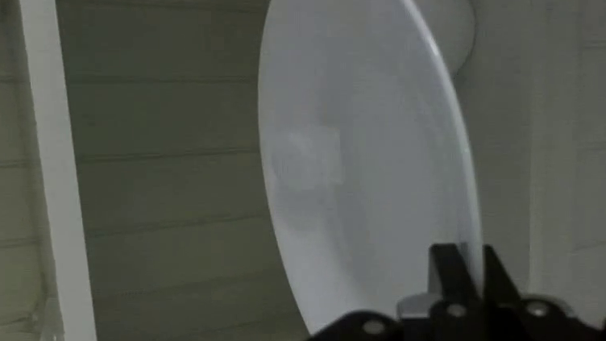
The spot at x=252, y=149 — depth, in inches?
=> 22.6 in
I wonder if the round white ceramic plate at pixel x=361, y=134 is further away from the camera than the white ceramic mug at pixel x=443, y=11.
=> No
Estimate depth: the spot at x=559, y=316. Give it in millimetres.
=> 119 mm
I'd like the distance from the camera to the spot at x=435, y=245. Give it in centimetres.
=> 16.0 cm
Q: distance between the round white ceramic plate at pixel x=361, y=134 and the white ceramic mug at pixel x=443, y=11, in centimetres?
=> 17.3 cm
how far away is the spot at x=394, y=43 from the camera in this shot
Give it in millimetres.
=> 190 mm
